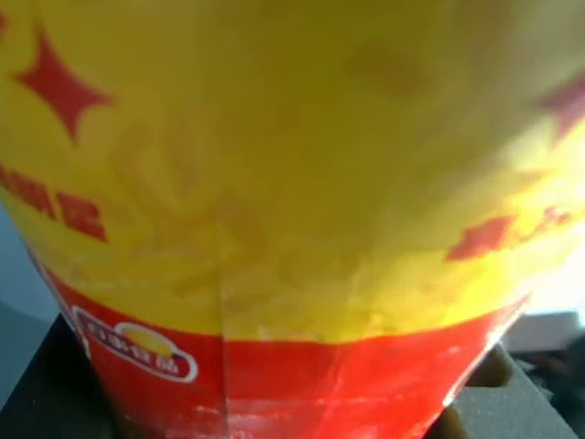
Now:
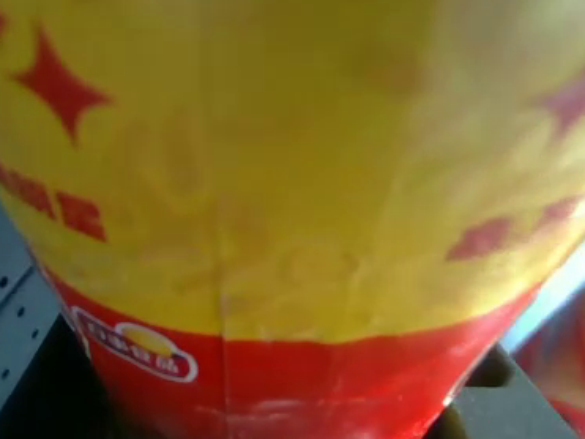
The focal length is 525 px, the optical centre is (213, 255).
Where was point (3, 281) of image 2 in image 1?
out of view
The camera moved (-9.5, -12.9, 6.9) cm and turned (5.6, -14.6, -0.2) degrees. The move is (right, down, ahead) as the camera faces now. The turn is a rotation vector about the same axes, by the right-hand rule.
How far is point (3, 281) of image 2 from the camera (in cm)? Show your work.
Match in image 1: out of view, so can't triangulate
Depth by eye ≈ 24.1 cm
